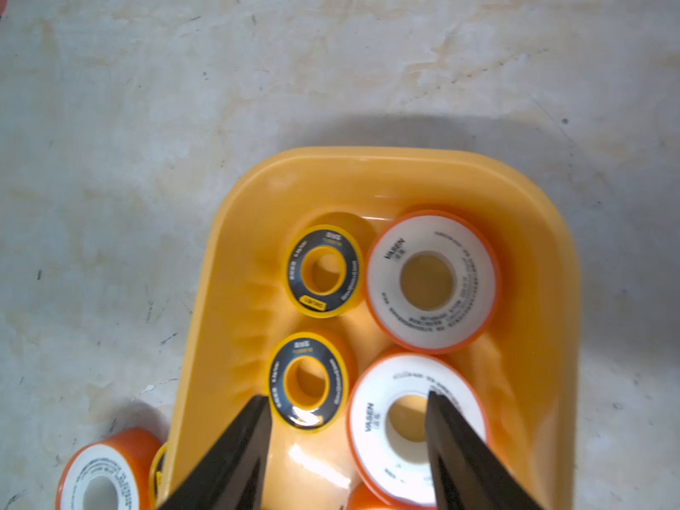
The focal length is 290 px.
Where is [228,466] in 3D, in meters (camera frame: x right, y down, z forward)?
(-0.025, 0.044, 0.065)

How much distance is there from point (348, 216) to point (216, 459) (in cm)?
14.1

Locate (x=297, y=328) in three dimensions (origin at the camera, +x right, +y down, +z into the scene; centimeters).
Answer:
(-2.8, 4.6, 19.2)

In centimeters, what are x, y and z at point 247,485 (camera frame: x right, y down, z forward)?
(-2.6, 5.9, 8.0)

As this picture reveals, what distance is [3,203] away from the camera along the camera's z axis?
0.28 m

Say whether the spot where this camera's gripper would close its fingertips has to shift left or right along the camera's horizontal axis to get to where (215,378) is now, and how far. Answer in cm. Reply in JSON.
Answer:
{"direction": "left", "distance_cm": 6.4}

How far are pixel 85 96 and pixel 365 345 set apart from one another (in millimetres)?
349

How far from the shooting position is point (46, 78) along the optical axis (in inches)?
11.58

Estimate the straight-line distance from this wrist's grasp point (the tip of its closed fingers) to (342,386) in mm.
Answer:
70

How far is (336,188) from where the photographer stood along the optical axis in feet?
0.52

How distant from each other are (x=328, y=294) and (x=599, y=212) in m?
0.16

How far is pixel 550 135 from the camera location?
0.17m

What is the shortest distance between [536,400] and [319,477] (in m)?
0.13

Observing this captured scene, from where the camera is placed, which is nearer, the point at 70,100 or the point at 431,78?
the point at 431,78

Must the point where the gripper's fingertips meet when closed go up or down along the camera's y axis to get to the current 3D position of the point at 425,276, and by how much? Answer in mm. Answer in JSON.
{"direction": "up", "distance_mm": 37}

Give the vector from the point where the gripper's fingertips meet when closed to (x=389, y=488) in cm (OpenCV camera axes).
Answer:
(2.6, 6.0, 4.9)

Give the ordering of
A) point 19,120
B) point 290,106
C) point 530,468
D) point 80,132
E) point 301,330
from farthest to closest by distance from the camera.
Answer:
point 19,120 → point 80,132 → point 290,106 → point 301,330 → point 530,468

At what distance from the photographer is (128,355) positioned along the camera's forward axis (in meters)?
0.23

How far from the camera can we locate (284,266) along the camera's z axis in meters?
0.18

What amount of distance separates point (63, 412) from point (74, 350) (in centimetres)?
4.6

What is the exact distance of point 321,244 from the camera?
0.18 meters

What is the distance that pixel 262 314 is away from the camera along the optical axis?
182 millimetres

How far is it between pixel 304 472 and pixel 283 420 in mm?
40

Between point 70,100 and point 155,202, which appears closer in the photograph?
point 155,202

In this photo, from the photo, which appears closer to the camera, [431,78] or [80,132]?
[431,78]

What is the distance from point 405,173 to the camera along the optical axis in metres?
0.14

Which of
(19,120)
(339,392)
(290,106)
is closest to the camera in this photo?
(339,392)
